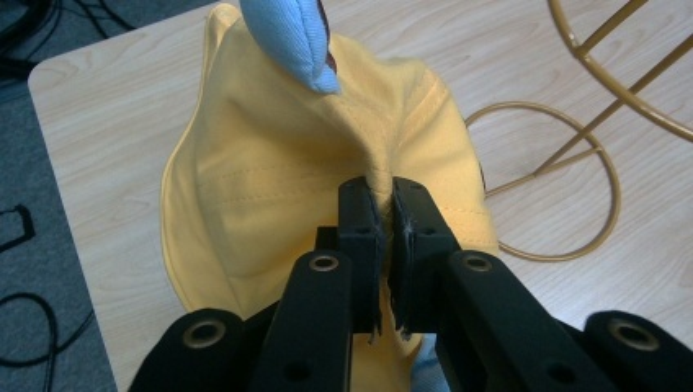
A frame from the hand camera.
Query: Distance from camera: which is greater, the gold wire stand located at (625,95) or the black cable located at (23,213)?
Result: the black cable
